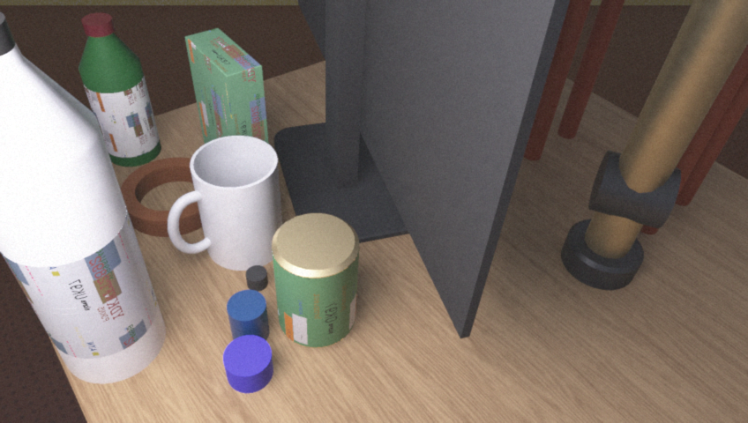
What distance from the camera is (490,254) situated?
389 millimetres

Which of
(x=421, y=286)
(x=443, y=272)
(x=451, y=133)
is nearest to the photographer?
(x=451, y=133)

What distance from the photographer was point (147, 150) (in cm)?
70.9

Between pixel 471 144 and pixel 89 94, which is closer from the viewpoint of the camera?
pixel 471 144

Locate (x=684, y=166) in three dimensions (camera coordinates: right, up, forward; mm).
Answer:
(324, 47, 606)

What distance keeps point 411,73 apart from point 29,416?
134.0 centimetres

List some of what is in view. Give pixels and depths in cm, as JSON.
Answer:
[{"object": "bottle", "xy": [118, 94], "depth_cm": 64.3}, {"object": "can", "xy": [316, 278], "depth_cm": 46.8}]

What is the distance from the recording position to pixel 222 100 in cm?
57.9

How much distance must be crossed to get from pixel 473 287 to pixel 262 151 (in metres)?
0.276

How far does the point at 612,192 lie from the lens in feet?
1.772

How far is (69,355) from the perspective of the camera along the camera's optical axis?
0.479 metres

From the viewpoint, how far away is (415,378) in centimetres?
52.5

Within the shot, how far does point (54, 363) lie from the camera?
56.75 inches

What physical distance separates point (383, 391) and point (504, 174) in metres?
0.260

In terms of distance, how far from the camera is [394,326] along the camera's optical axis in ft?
1.852

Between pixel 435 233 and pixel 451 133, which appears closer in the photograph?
pixel 451 133

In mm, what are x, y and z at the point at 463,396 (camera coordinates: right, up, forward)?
(79, -164, 515)

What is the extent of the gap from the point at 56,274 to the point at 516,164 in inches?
12.52
